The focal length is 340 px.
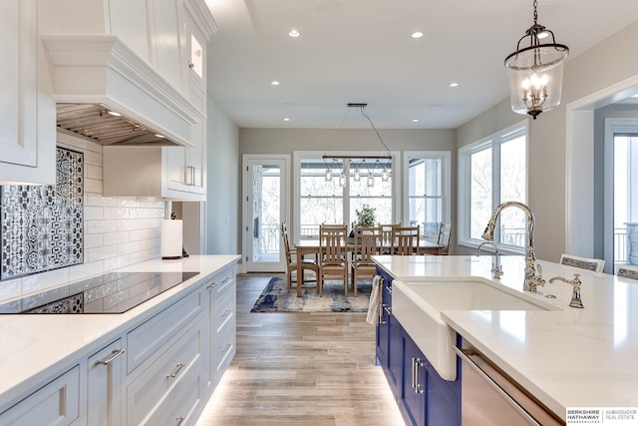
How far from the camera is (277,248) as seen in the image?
6719 mm

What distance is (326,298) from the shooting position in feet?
15.6

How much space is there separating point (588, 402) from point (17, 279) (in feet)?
6.36

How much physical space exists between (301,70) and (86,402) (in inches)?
141

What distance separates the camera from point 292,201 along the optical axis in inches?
261

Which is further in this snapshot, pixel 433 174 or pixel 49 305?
pixel 433 174

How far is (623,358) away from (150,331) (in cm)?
145

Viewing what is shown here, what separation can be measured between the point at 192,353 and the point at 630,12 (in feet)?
13.2

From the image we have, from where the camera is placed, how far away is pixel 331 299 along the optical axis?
471 centimetres

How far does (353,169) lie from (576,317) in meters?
5.91

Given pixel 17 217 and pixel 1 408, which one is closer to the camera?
pixel 1 408

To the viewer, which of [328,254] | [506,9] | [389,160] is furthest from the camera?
[389,160]

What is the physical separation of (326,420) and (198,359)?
2.82 feet

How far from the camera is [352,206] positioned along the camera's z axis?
268 inches

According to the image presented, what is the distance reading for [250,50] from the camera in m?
3.34

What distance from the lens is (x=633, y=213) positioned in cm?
419

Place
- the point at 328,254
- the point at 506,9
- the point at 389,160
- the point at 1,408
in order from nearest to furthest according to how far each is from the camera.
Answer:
1. the point at 1,408
2. the point at 506,9
3. the point at 328,254
4. the point at 389,160

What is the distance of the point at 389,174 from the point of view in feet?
22.3

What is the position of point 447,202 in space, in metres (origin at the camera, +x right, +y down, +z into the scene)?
(2.51, -0.21, 6.63)

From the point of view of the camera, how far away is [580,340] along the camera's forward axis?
878mm

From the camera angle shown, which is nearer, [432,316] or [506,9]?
[432,316]

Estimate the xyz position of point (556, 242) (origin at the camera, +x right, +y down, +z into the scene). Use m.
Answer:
(2.66, 0.33, 3.79)

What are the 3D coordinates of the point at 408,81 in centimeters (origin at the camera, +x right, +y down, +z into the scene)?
(109, -161, 415)
